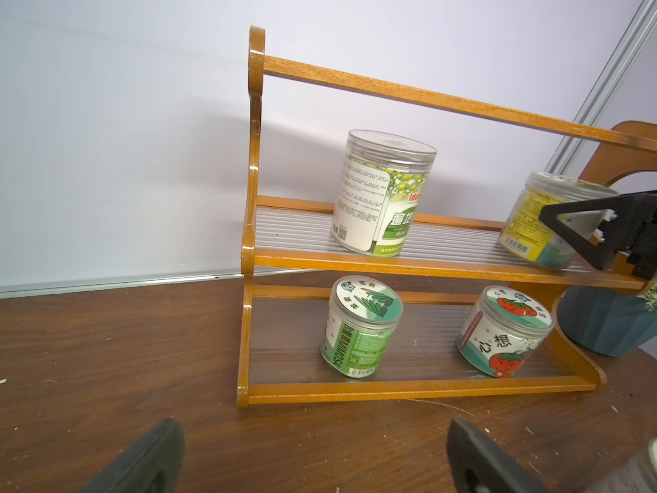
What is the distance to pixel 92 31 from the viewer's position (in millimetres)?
301

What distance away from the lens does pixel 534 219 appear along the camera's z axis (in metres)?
0.34

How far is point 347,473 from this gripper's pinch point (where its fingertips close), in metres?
0.22

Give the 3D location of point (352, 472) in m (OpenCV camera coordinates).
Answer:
(0.022, 0.205, 0.257)

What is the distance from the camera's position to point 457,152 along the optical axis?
580 millimetres

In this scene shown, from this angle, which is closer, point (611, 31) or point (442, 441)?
point (442, 441)

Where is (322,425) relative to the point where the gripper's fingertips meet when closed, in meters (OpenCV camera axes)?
(-0.001, 0.125, 0.197)

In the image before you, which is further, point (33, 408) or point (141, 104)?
point (141, 104)

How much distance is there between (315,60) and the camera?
40.6 centimetres

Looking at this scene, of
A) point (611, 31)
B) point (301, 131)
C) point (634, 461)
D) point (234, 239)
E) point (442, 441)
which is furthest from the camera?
point (611, 31)

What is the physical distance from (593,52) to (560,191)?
1.515 feet

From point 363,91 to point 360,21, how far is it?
24.3 cm

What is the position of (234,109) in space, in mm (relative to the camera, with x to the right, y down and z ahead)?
(-133, -176, 391)

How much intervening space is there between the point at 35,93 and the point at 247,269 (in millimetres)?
321

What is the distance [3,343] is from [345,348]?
1.308 feet

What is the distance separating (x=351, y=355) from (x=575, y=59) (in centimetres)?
68.1

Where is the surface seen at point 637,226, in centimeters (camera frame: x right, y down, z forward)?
(27.6, -1.6, 27.1)

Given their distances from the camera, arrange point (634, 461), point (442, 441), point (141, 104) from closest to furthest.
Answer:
point (634, 461), point (442, 441), point (141, 104)

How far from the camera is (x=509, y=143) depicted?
2.038 ft

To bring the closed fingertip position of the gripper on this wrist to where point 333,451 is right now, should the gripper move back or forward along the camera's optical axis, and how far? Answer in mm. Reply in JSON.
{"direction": "forward", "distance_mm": 178}

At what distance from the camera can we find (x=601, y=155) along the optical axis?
41.2 cm

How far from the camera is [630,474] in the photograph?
0.756ft

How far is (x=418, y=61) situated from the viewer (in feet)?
1.53

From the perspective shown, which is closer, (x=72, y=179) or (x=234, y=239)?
(x=72, y=179)

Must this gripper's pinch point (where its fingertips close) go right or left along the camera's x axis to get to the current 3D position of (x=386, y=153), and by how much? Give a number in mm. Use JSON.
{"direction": "right", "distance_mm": 55}

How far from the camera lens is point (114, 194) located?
14.77 inches
